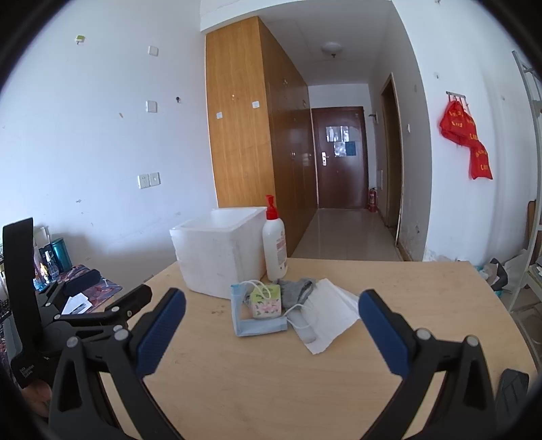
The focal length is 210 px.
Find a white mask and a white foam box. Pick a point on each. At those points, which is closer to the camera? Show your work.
White mask: at (330, 310), depth ≈ 31.7 cm
White foam box: at (217, 250), depth ≈ 38.5 cm
Depths: 31.7 < 38.5
Answer: white mask
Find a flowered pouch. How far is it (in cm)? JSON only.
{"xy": [267, 301], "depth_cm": 37.6}
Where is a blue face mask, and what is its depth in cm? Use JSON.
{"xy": [259, 327], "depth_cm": 32.7}
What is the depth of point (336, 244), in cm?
236.4
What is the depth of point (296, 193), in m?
2.38
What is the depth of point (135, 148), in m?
1.01
